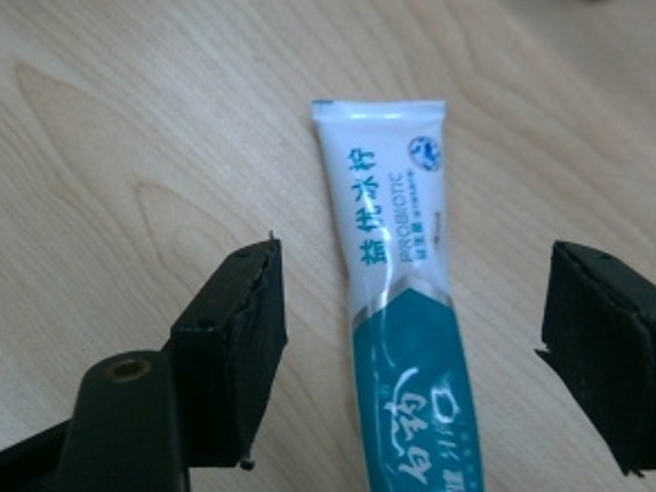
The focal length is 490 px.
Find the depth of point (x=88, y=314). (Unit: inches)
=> 6.2 inches
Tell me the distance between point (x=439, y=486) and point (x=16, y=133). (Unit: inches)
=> 6.7 inches
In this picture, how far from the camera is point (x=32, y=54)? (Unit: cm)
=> 17.0 centimeters
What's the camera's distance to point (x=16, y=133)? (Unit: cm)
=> 16.6 centimeters
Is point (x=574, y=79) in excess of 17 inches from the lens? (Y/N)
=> N
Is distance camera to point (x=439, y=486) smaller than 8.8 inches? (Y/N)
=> Y
